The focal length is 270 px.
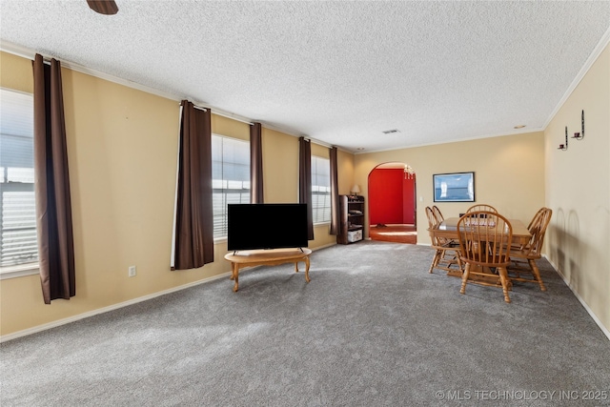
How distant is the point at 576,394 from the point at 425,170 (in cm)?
544

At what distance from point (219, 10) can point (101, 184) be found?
2153mm

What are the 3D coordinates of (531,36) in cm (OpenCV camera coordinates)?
(188, -138, 221)

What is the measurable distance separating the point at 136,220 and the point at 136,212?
10 centimetres

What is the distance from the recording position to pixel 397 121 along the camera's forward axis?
15.2 feet

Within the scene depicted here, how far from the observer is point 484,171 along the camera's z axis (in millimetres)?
5746

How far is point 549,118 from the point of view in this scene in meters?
4.49

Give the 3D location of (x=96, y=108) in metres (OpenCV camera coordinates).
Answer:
(-2.19, -1.00, 2.79)

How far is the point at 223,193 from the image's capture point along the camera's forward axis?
415 centimetres

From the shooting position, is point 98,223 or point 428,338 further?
point 98,223

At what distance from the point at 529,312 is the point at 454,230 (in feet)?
3.69

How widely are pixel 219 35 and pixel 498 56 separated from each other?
2.55 meters

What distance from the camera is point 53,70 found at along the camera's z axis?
2439 mm

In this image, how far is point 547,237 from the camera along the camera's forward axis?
487 centimetres

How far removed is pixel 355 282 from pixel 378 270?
774 mm

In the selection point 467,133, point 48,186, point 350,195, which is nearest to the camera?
point 48,186

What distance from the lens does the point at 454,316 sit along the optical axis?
255cm

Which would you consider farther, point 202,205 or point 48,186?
point 202,205

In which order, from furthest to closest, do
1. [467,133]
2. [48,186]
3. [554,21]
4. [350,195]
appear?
[350,195], [467,133], [48,186], [554,21]

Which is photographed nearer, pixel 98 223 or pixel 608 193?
pixel 608 193

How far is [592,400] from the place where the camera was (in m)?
1.51

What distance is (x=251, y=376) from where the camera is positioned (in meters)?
1.75

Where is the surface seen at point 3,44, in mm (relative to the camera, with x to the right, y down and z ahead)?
(-2557, -1349, 2252)
